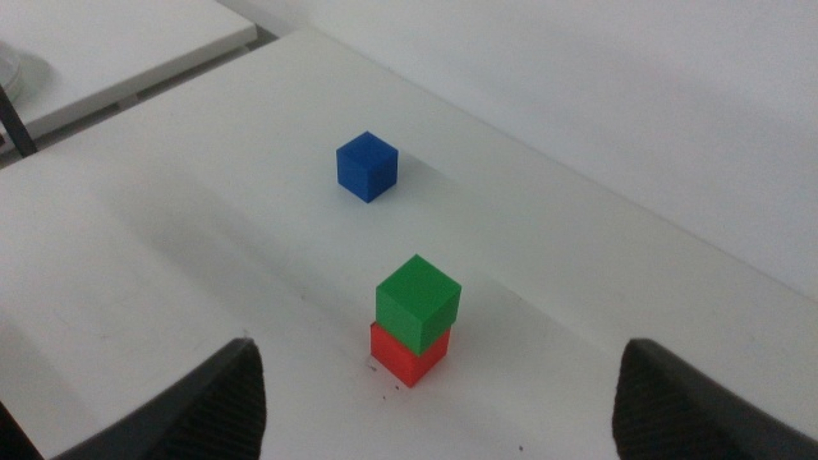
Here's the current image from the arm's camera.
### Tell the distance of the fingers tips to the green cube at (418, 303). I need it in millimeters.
338

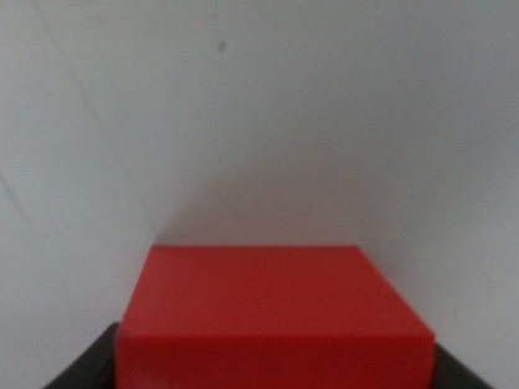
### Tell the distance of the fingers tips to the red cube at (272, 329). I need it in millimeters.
26

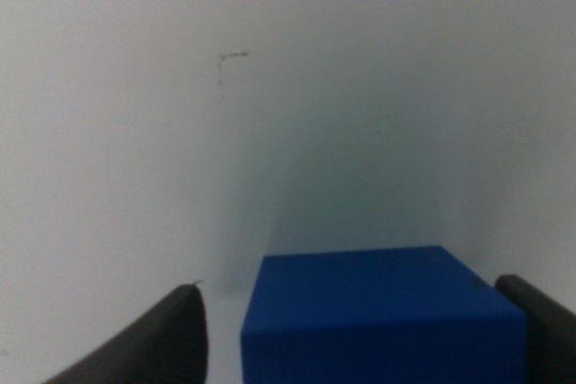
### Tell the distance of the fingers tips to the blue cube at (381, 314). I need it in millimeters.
21

